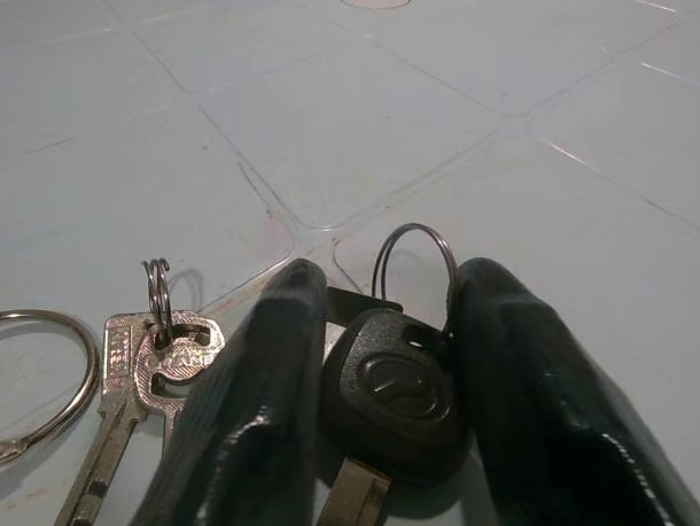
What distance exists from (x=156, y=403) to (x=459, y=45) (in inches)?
9.02

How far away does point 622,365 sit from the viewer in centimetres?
10.6

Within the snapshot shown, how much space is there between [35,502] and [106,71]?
0.194 m

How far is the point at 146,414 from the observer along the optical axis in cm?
9.4

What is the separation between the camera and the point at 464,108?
0.193m

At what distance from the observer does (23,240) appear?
13.2cm

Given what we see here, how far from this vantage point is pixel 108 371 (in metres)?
0.099

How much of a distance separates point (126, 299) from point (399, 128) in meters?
0.117

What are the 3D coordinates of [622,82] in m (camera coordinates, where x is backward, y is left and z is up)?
(-0.215, -0.128, 0.085)

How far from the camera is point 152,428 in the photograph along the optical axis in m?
0.092

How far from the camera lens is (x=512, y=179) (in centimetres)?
15.8

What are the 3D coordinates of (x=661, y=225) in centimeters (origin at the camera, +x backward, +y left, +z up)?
(-14.3, -9.7, 1.2)

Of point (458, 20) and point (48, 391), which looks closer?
point (48, 391)

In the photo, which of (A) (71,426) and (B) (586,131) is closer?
(A) (71,426)

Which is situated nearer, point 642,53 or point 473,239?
point 473,239

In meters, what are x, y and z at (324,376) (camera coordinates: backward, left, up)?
(-0.089, 0.005, -0.022)

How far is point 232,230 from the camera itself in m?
0.136

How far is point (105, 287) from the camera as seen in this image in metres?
0.119

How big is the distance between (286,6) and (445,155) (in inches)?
7.22

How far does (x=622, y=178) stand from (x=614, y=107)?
0.185 ft

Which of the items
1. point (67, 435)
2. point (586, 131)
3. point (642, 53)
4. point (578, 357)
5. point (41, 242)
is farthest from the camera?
point (642, 53)

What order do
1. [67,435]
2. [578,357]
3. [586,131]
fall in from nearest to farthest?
[578,357] → [67,435] → [586,131]

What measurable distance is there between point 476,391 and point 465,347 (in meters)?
0.011
